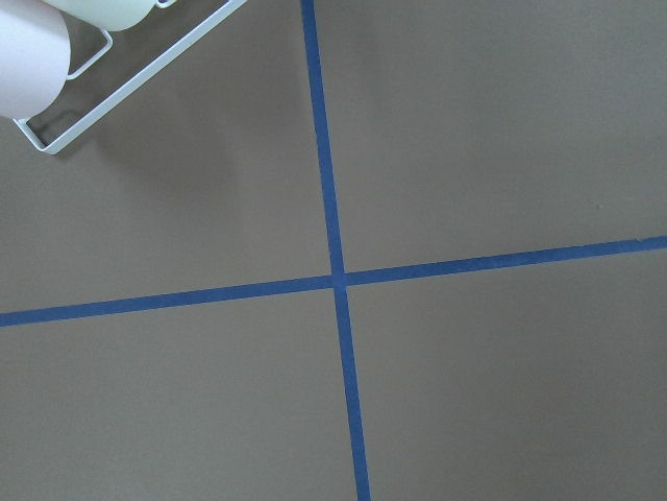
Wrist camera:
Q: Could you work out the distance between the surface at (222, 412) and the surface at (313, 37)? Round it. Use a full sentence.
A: In the real scene, the surface at (222, 412) and the surface at (313, 37) are separated by 29 cm, point to point.
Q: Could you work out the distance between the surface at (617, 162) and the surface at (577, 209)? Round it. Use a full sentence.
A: In the real scene, the surface at (617, 162) and the surface at (577, 209) are separated by 5 cm, point to point.
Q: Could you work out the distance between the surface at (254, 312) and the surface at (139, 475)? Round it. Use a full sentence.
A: In the real scene, the surface at (254, 312) and the surface at (139, 475) are separated by 15 cm, point to point.
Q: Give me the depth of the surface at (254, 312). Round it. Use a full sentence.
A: From where the picture was taken, the surface at (254, 312) is about 37 cm away.
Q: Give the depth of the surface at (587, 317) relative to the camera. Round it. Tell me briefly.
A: The surface at (587, 317) is at a depth of 37 cm.
